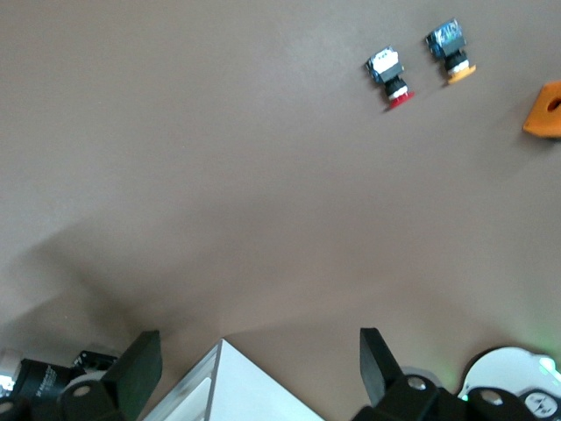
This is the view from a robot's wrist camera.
> What depth would a depth sensor at the camera report for point [497, 300] in inches?
23.1
> Depth reading at point [451, 404] in inches?
4.0
> camera to point [389, 374] longer than camera to point [417, 116]?
nope
> For this image, is the camera closer to point [194, 319] or not, when compared with point [119, 123]?
nope
> Camera distance of point [414, 247] in inches?
21.8
> What distance separates point [389, 374] from point [497, 300] in inches?
23.2
> Not the pixel distance, the real one: how far is point [414, 247] from point [417, 116] in inches?
8.2
